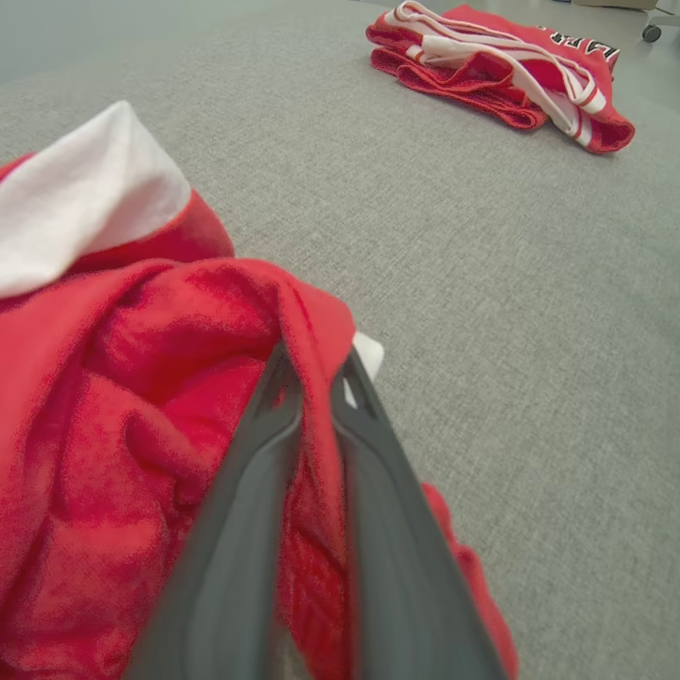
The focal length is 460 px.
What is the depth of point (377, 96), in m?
0.311
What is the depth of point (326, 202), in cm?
22.2
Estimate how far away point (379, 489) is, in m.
0.070
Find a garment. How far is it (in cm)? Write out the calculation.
Location: (529, 74)
Opposite edges: (370, 26), (612, 102)
Size in pixels = √((612 − 370)² + (102 − 26)²) = 254 px
Actual size ≈ 17.6 cm
Depth = focal length × actual size / size in pixels = 460 × 17.6 / 254 = 31.9 cm
